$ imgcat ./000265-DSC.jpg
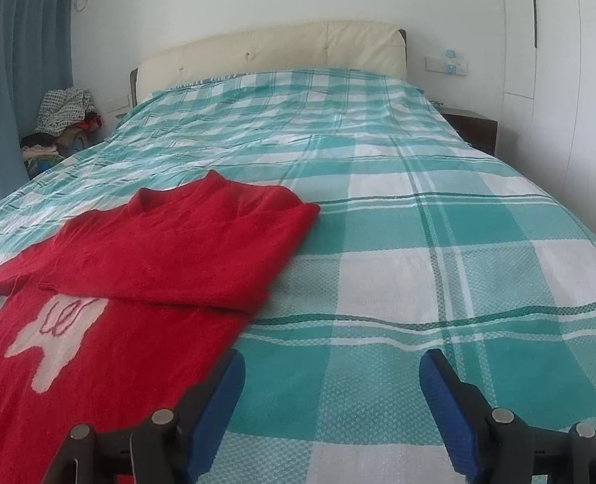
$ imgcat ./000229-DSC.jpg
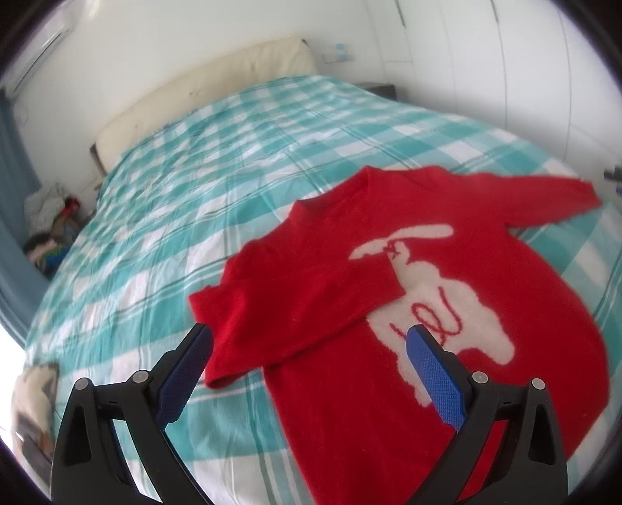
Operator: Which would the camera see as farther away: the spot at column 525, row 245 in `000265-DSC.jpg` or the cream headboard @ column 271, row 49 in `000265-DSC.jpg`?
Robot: The cream headboard @ column 271, row 49 in `000265-DSC.jpg`
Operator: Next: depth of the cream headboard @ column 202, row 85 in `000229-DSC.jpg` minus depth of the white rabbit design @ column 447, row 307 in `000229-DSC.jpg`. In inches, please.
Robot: Roughly 34.4 in
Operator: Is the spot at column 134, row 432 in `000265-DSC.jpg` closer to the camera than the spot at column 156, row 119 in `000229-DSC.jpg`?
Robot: Yes
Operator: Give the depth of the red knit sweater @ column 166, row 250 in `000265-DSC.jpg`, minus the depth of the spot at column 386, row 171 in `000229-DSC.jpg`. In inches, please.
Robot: -3.0 in
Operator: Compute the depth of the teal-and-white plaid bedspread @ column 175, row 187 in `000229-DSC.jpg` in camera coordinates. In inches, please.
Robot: Roughly 27.5 in
